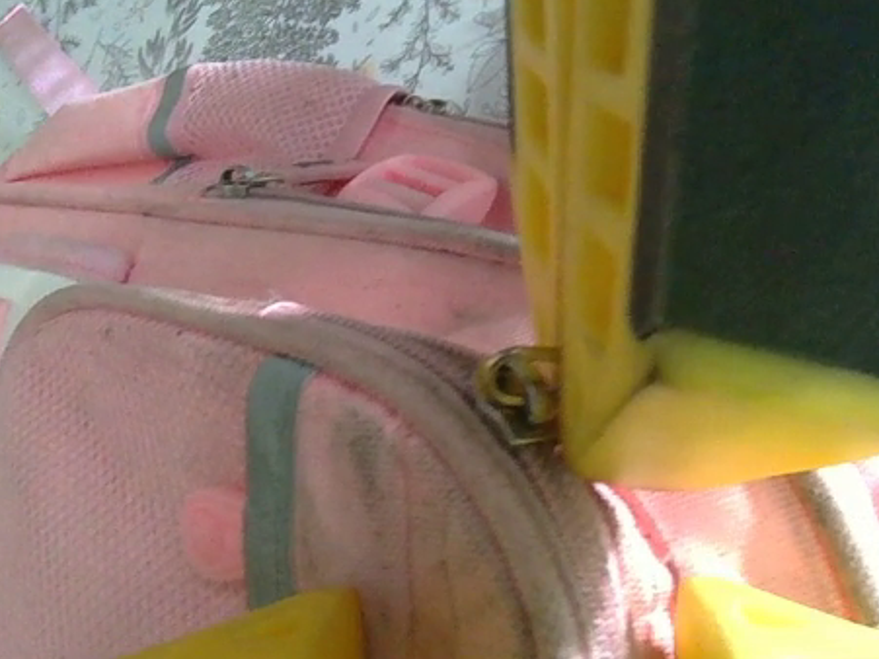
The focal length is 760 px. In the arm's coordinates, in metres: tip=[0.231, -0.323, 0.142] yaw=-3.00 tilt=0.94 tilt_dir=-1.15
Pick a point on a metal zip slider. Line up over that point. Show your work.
Metal zip slider: at (513, 381)
Where the gripper would land: (520, 622)
Gap right in the image ≈ 0.006 m
Gap up in the image ≈ 0.024 m
Image right, in the arm's axes = (cos(yaw), sin(yaw)) = (cos(-3.00), sin(-3.00)) = (-0.990, -0.141)
Image up, in the arm's axes = (-sin(yaw), cos(yaw)) = (0.141, -0.990)
Move = gap right · image right + gap up · image up = 0.006 · (-0.990, -0.141) + 0.024 · (0.141, -0.990) = (-0.003, -0.025) m
Goal = tip + move = (0.231, -0.323) + (-0.003, -0.025) = (0.228, -0.348) m
Distance to move = √((-0.003)² + (-0.025)²) = 0.025 m
Lined up already (within 0.02 m)? 0.025 ≥ 0.02, so no
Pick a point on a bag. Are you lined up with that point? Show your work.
Bag: at (180, 351)
Where the gripper would land: (520, 622)
Gap right in the image ≈ -0.049 m
Gap up in the image ≈ 0.039 m
Image right, in the arm's axes = (cos(yaw), sin(yaw)) = (cos(-3.00), sin(-3.00)) = (-0.990, -0.141)
Image up, in the arm's axes = (-sin(yaw), cos(yaw)) = (0.141, -0.990)
Move = gap right · image right + gap up · image up = -0.049 · (-0.990, -0.141) + 0.039 · (0.141, -0.990) = (0.054, -0.032) m
Goal = tip + move = (0.231, -0.323) + (0.054, -0.032) = (0.285, -0.355) m
Distance to move = √(0.054² + (-0.032)²) = 0.063 m
Lined up (within 0.02 m)? 0.063 ≥ 0.02, so no
